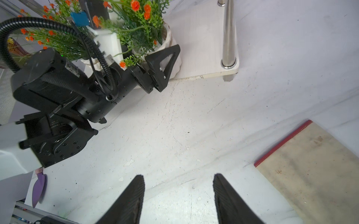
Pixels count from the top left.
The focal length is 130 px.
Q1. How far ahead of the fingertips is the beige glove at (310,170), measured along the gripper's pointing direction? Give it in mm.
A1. 91 mm

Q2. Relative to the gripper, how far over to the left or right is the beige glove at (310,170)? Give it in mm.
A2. 231 mm right

